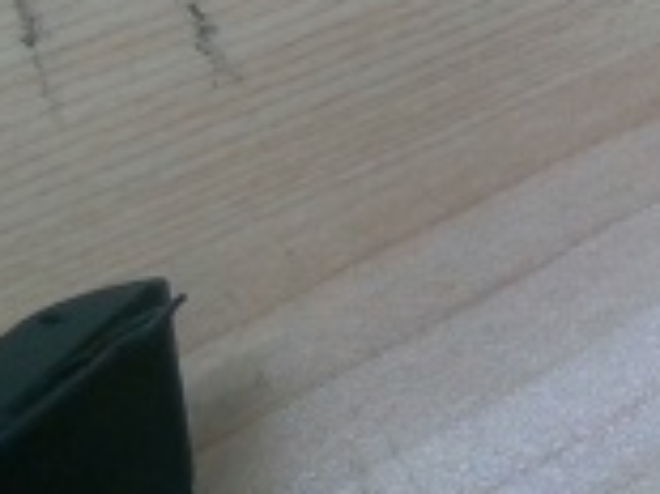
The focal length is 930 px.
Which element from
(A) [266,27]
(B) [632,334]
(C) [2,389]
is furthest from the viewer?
(A) [266,27]

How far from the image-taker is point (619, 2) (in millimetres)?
120

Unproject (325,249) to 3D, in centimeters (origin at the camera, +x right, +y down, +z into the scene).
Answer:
(0.0, 0.0, 11.2)

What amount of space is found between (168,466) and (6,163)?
0.057 meters

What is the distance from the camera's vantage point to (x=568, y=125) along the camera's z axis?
0.113m

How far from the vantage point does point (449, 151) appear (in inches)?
4.50

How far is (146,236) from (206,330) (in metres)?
0.015

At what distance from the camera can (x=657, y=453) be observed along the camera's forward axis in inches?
3.64

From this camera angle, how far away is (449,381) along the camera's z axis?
101 mm

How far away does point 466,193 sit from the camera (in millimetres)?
111

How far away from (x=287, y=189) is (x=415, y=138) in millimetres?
17

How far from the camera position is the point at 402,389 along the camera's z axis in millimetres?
102

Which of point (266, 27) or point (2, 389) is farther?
point (266, 27)

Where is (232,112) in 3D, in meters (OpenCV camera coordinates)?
(-0.012, -0.017, 0.123)

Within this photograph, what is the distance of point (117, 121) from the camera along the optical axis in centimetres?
12.6

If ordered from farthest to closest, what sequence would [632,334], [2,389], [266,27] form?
[266,27], [632,334], [2,389]

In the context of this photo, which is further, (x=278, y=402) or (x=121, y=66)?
(x=121, y=66)

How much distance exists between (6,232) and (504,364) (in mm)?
62

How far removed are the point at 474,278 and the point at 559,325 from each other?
11 mm

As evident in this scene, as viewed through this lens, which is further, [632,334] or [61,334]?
[632,334]

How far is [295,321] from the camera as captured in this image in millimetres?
108

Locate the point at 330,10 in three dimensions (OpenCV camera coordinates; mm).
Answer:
(1, -32, 128)
